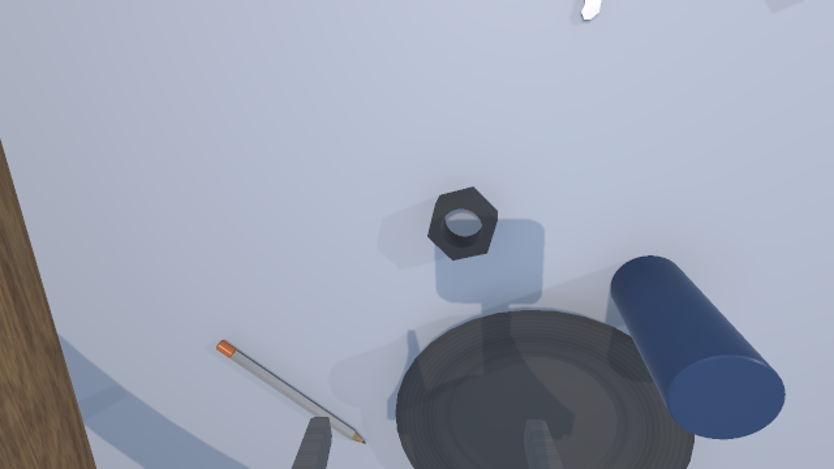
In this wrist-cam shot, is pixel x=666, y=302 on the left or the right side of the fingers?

Right.

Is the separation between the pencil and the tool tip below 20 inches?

Yes.

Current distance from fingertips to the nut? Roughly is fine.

Approximately 5 inches.

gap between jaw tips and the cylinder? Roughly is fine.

Approximately 4 inches.

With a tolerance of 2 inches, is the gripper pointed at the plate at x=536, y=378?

No.

